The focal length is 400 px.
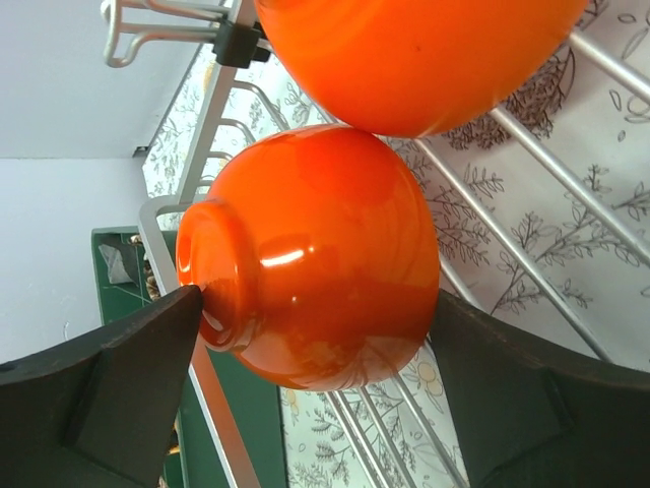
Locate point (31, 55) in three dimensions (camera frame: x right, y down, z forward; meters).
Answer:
(-0.242, -0.163, 0.334)

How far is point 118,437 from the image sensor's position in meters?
0.087

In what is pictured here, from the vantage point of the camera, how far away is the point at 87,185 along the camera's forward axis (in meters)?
0.521

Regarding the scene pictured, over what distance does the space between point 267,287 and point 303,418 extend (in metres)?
0.217

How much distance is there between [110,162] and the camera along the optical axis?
0.547 metres

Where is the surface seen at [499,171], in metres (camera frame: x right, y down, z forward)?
(0.073, -0.030, 0.158)

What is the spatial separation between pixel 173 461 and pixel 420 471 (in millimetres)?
248

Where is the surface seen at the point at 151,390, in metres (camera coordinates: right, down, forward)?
(-0.044, 0.038, 0.104)

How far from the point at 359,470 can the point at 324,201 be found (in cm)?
20.9

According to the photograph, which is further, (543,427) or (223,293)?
(223,293)

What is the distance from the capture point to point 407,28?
0.298 feet

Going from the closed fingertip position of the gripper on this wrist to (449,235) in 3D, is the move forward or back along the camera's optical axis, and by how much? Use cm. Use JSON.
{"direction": "forward", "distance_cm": 3.0}

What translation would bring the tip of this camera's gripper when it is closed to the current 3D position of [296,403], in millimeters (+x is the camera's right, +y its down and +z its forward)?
(-14, 99, 151)

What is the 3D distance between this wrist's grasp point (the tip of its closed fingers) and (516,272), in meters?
0.082

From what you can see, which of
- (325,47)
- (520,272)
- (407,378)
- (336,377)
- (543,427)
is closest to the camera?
(543,427)

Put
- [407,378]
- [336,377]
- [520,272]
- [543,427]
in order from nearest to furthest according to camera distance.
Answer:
[543,427] → [336,377] → [520,272] → [407,378]

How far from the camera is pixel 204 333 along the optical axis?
141mm

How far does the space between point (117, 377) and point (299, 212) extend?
59mm

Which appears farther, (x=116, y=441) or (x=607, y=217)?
(x=607, y=217)

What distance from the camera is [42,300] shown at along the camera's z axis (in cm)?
45.7

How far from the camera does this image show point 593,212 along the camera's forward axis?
0.133 metres

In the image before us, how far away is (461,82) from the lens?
0.099 metres

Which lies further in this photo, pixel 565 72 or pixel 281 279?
pixel 565 72

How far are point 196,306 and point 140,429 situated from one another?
49 mm

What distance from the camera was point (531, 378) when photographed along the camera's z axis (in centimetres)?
7.5

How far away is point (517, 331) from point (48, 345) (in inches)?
19.97

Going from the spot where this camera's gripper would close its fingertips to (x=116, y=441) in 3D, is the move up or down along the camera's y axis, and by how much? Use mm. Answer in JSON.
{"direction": "down", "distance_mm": 25}
